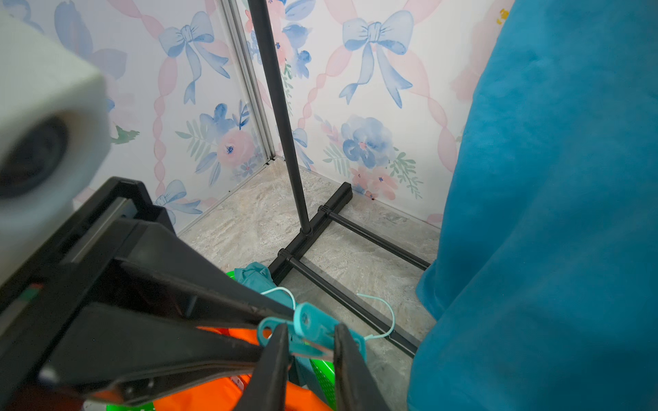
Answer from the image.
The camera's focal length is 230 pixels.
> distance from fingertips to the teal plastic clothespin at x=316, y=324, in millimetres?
4 mm
